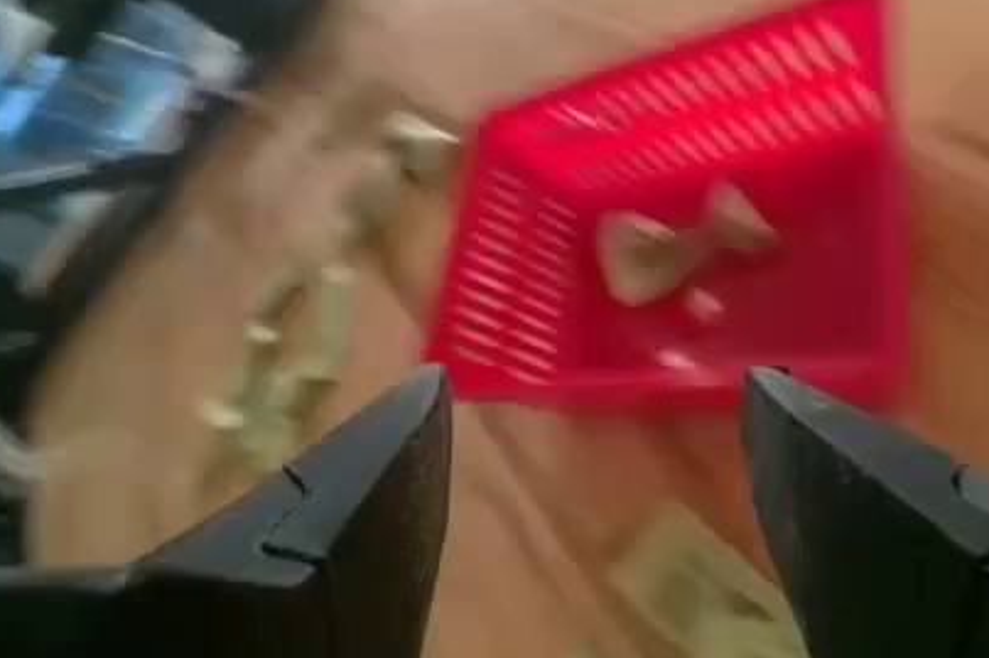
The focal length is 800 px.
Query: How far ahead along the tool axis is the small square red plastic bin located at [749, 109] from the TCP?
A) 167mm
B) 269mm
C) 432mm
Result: A
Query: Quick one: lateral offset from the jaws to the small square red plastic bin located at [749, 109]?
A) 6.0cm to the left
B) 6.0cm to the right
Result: B
